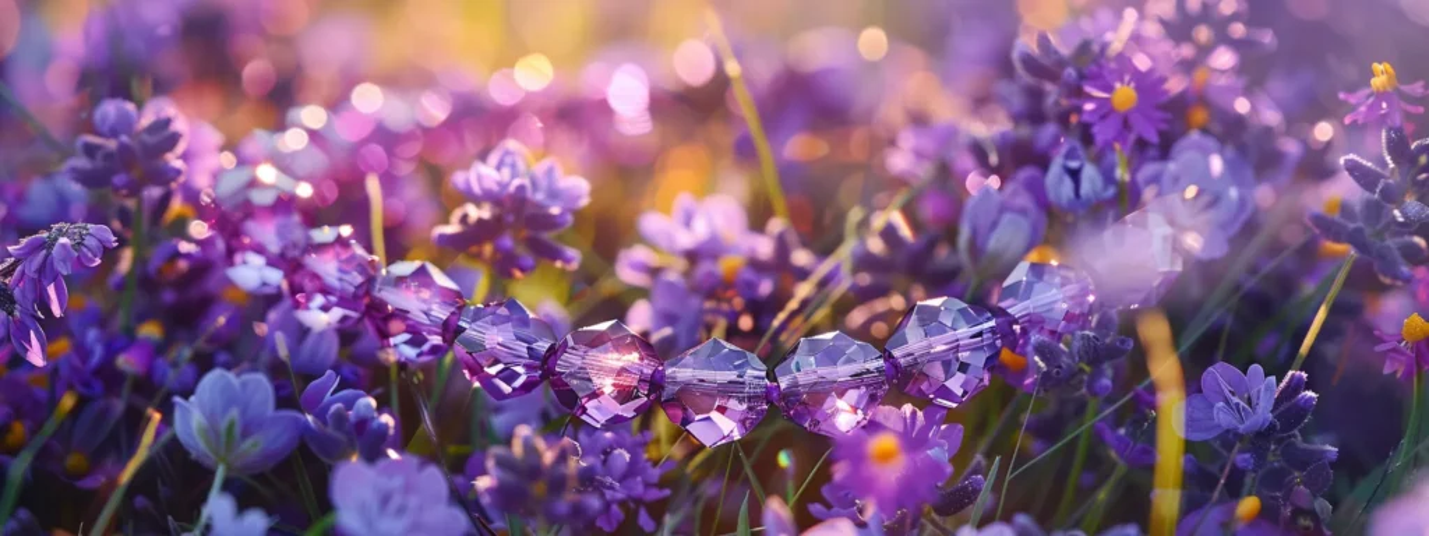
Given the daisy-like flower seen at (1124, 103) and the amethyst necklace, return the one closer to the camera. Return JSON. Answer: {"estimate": "amethyst necklace"}
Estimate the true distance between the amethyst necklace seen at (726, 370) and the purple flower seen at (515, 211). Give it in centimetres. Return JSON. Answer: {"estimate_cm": 4.5}
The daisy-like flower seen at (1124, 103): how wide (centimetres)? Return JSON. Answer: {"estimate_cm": 1.2}
